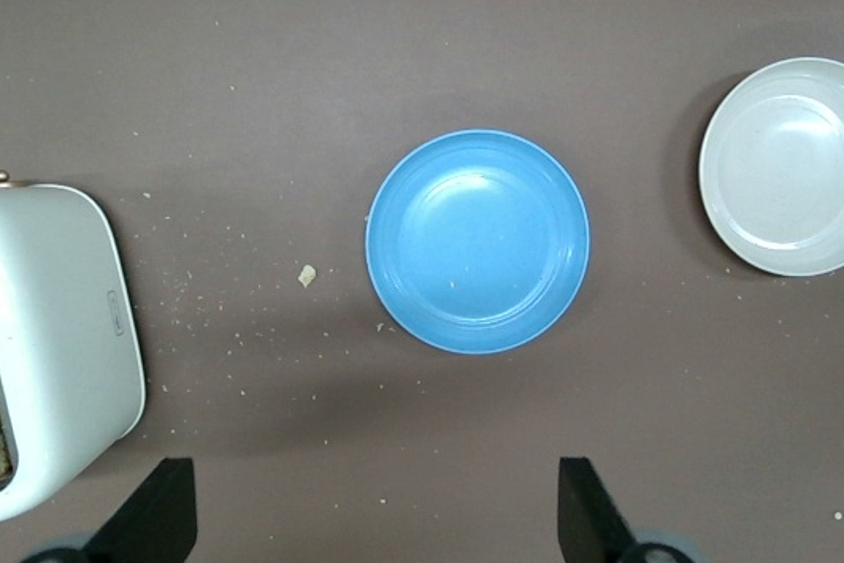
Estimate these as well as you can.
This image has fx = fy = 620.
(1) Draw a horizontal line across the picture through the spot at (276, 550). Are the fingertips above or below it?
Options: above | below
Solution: above
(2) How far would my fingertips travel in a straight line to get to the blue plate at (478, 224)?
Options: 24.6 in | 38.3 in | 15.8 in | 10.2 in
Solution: 15.8 in
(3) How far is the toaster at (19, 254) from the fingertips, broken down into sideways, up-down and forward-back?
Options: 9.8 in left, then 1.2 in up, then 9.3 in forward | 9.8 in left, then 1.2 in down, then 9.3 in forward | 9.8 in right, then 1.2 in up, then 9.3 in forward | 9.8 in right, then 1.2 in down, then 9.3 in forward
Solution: 9.8 in left, then 1.2 in up, then 9.3 in forward
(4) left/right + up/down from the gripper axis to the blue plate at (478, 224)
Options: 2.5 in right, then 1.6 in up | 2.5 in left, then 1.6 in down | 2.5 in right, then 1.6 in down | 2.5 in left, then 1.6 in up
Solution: 2.5 in right, then 1.6 in up
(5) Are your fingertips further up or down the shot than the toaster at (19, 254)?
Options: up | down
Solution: down
